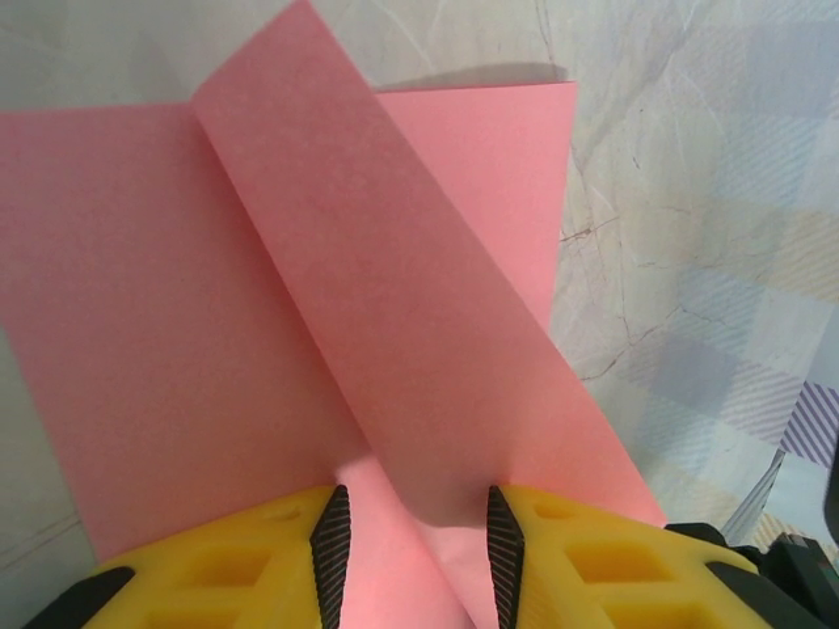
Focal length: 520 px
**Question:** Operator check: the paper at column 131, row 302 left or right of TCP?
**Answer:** left

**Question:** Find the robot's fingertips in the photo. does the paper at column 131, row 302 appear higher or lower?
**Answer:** higher

